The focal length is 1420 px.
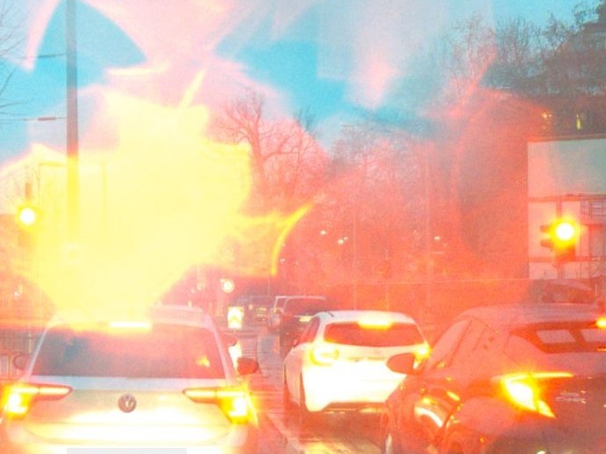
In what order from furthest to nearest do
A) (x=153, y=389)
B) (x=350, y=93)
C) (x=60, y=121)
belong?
(x=60, y=121) → (x=350, y=93) → (x=153, y=389)

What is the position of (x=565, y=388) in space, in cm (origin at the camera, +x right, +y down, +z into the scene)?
(138, 82, 757)

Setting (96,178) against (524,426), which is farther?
(96,178)

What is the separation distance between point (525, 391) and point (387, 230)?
10016 millimetres

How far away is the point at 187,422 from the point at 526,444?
2.27m

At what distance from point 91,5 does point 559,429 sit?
94.6ft

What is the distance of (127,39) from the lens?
35138 millimetres

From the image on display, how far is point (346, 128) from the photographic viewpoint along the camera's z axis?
1753 centimetres

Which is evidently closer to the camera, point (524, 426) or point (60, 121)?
point (524, 426)

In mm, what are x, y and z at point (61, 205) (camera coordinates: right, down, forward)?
(-6018, -517, 35081)

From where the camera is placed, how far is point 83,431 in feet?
28.5

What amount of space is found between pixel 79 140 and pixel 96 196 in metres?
1.41

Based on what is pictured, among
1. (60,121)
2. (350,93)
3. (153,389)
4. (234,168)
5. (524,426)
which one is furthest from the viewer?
(234,168)

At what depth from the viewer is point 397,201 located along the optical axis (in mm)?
17712

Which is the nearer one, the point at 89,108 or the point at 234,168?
the point at 89,108

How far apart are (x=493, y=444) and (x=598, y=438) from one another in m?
0.55

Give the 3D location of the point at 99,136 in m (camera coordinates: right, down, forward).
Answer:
(-5.08, -2.16, 35.20)

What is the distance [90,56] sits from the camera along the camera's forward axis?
35015 mm

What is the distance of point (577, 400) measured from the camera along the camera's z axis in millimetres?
7578

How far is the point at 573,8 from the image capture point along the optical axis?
18668mm

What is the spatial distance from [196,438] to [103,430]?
58 cm

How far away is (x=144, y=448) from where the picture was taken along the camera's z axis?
8681mm

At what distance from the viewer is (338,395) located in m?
17.4
